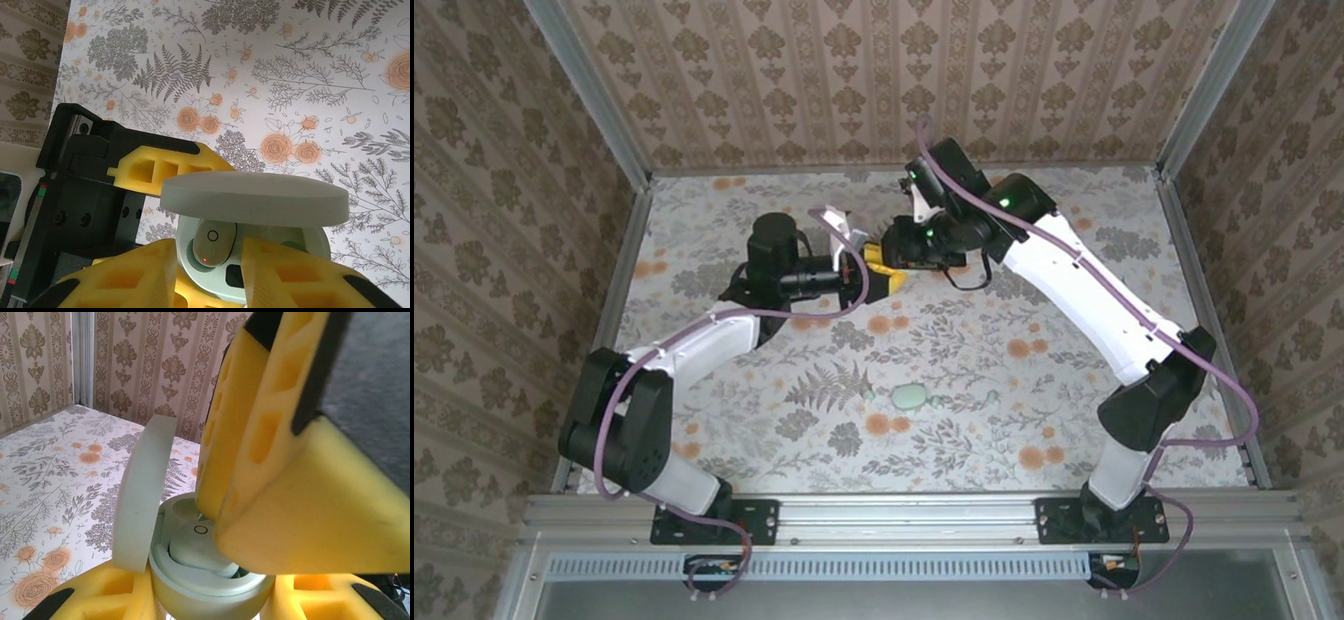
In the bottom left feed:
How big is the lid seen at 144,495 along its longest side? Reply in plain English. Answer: It's 44mm long.
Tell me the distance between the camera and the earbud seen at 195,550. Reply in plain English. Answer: I'd estimate 69mm.
